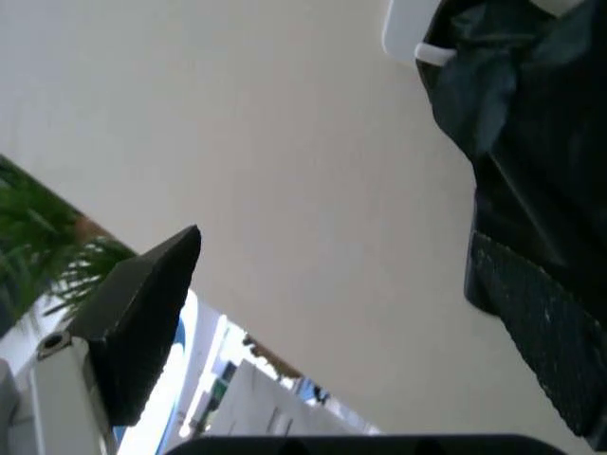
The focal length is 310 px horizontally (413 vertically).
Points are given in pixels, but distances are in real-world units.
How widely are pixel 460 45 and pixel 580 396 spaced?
143 millimetres

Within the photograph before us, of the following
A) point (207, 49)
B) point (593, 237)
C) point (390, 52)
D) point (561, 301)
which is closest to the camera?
point (561, 301)

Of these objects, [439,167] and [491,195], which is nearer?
[491,195]

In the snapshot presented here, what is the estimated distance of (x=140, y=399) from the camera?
8.1cm

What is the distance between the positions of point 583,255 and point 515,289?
3.46 inches

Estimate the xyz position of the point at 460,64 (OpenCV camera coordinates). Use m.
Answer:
(0.082, -0.063, 0.156)

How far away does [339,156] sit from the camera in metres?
0.291

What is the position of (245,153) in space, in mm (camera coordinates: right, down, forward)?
(-60, -62, 337)

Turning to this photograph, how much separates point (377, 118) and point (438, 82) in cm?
9.3

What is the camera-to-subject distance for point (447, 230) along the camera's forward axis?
281mm

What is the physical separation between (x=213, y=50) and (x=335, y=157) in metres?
0.134

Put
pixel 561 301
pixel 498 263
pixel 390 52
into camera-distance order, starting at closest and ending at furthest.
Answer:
pixel 561 301, pixel 498 263, pixel 390 52

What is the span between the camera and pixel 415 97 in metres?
0.228

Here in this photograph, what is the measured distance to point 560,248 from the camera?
0.490 ft

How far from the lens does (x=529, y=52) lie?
0.147 metres

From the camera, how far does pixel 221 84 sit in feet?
0.979

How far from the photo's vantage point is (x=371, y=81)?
237mm

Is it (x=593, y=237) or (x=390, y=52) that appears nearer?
(x=593, y=237)

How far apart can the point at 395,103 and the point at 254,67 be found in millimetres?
124

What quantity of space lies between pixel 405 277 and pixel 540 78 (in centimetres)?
21.9

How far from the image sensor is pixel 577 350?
74 mm

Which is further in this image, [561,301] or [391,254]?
[391,254]

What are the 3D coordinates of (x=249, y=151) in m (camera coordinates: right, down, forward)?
(-0.054, -0.063, 0.332)
